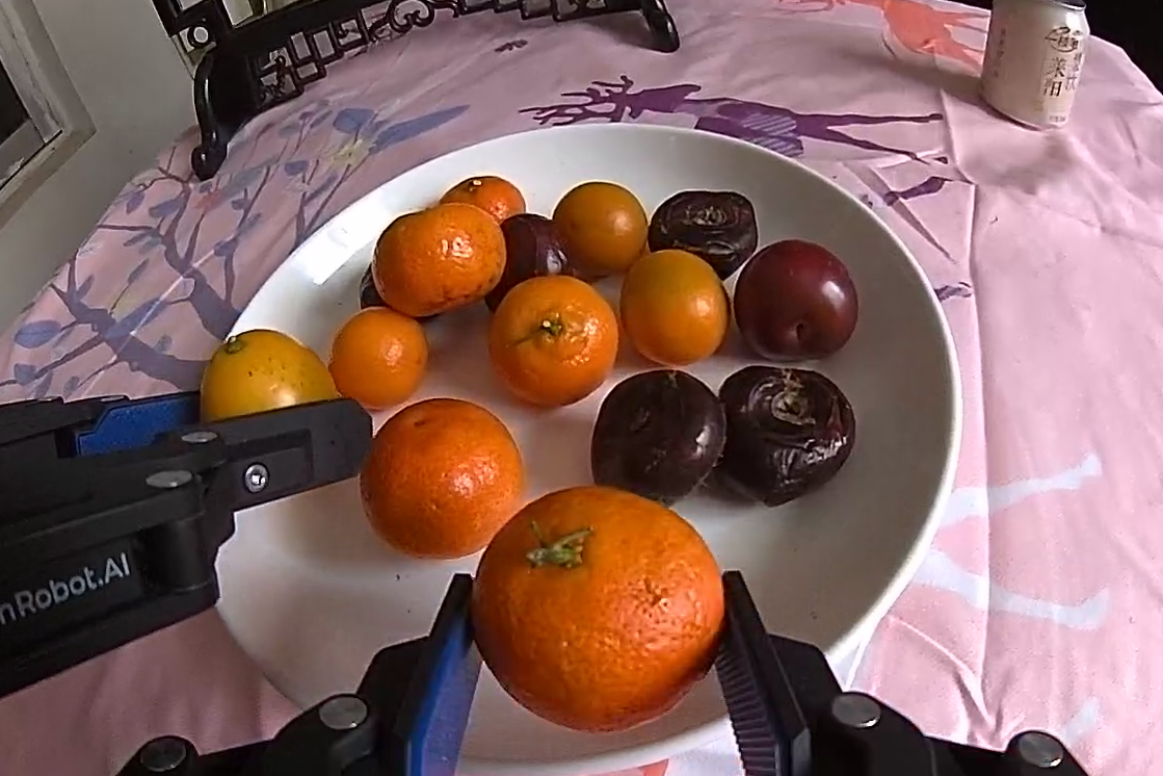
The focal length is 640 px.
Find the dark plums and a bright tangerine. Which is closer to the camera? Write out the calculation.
Dark plums: at (720, 432), depth: about 16.1 cm
Bright tangerine: at (597, 606), depth: about 9.4 cm
Compare the depths: 9.4 < 16.1
Answer: bright tangerine
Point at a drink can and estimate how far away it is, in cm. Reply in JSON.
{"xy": [1035, 52], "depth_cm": 25.8}
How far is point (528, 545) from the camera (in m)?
0.10
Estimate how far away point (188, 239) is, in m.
0.35
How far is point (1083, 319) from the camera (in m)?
0.20
